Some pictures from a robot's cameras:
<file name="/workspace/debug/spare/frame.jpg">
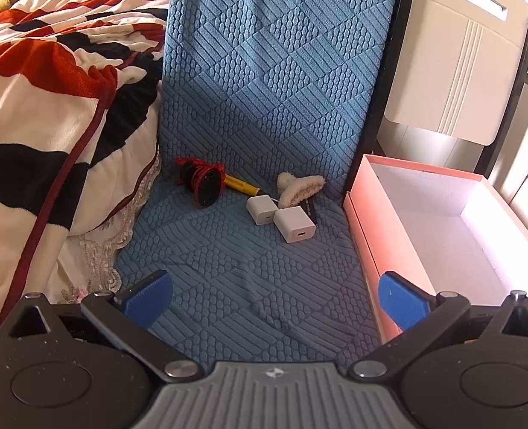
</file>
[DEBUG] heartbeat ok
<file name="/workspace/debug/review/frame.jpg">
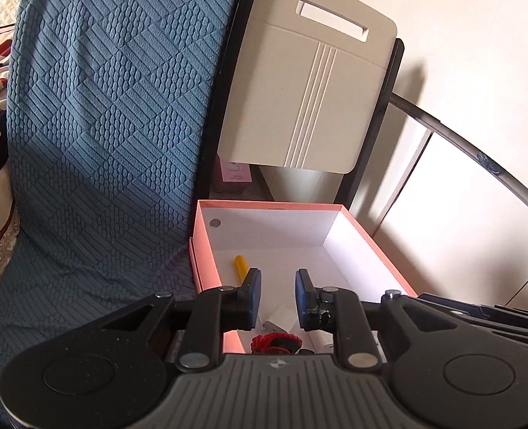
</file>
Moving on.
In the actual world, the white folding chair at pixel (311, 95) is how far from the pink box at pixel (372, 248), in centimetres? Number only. 29.7
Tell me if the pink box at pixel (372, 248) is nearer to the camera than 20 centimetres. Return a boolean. False
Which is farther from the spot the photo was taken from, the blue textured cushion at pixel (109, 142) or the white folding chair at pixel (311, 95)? white folding chair
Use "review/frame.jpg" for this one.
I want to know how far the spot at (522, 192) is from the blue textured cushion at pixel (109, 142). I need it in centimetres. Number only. 70.2
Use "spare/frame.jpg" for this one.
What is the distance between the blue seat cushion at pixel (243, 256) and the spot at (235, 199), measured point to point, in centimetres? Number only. 13.7
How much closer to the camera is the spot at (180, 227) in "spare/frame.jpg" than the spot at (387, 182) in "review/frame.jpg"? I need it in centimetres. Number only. 16.5
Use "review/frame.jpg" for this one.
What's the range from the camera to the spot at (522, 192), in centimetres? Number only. 34.9
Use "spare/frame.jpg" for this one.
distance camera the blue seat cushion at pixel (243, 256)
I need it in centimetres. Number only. 46.7
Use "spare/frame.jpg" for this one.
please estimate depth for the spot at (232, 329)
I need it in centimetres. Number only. 37.4
